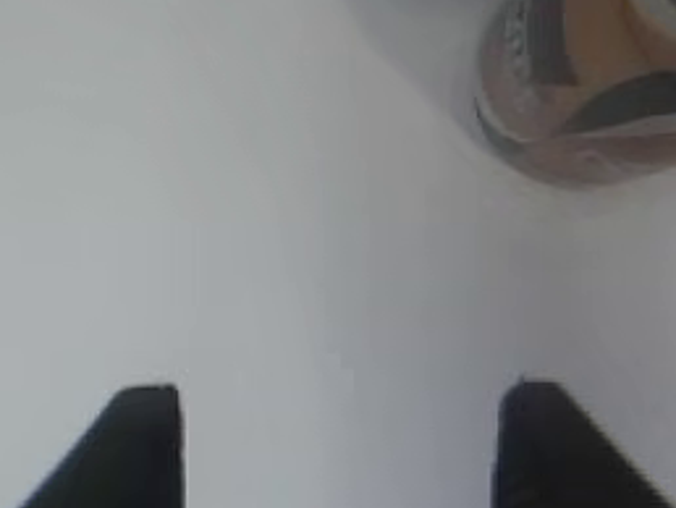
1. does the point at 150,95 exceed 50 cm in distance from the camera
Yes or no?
No.
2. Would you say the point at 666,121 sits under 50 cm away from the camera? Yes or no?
Yes.
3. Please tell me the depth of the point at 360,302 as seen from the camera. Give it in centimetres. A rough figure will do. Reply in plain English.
Estimated at 35 cm.
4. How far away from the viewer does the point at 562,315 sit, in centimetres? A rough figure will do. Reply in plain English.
About 36 cm.
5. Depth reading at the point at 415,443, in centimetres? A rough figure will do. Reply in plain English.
Roughly 35 cm.
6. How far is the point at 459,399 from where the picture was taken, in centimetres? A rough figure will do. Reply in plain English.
Roughly 35 cm from the viewpoint.
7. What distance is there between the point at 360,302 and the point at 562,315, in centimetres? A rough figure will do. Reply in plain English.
Straight line: 6 cm.
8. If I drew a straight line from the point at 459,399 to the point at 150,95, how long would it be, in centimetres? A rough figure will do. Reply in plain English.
About 12 cm, straight-line.
